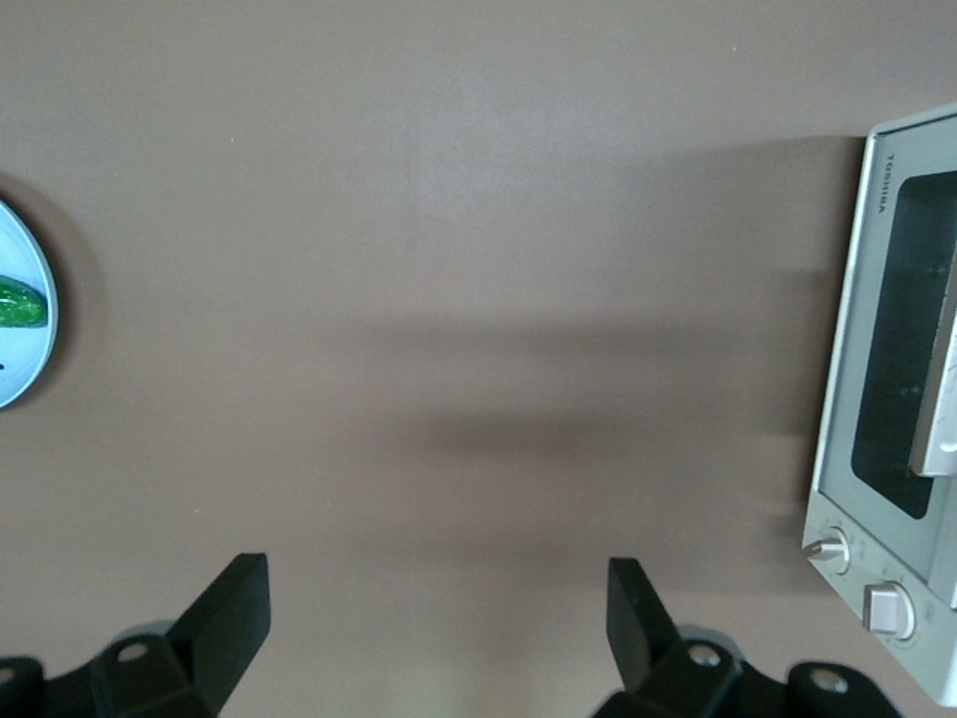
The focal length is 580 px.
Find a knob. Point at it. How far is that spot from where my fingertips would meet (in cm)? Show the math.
Where the fingertips would meet: at (449, 558), depth ≈ 15.5 cm
Knob: at (888, 606), depth ≈ 38.2 cm
Ahead = object depth - fingertip depth = 38.2 - 15.5 = 22.7 cm
Right of the fingertips ≈ 28.0 cm
Down from the fingertips ≈ 11.2 cm
Distance = √(ahead² + right² + down²) = √(22.7² + 28.0² + 11.2²) = 37.7 cm
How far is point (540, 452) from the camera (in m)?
0.537
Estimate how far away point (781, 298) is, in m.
0.498
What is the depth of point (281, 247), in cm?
50.7
